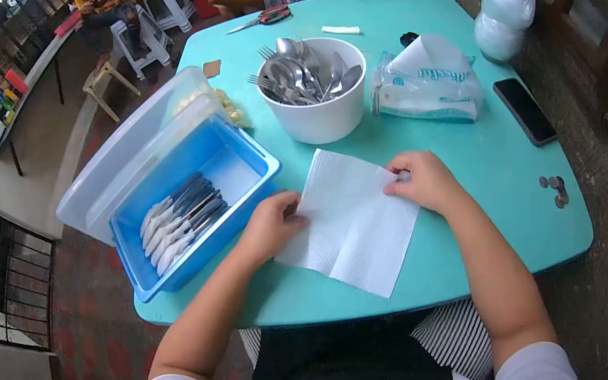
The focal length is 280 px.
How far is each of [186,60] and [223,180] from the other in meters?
0.49

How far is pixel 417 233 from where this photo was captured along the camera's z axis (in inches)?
15.13

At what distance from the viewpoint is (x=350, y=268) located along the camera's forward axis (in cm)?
38.2

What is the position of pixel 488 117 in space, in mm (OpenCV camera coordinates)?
(358, -144, 433)

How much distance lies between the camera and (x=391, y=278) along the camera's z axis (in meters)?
0.36

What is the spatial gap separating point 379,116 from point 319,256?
0.927ft

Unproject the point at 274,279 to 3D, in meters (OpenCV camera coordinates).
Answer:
(-0.045, 0.135, 0.397)

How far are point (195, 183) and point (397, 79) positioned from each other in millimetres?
412

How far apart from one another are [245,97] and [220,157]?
173mm

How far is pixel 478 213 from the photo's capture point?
32.2cm

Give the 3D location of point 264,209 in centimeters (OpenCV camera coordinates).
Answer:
(-5.4, 2.7, 37.6)

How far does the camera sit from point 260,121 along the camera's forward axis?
0.57 metres

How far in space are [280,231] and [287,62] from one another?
286 mm

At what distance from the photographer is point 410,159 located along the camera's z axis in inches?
14.27

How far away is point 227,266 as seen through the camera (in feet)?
1.11

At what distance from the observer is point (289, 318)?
1.220ft

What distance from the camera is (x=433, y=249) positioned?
372 millimetres
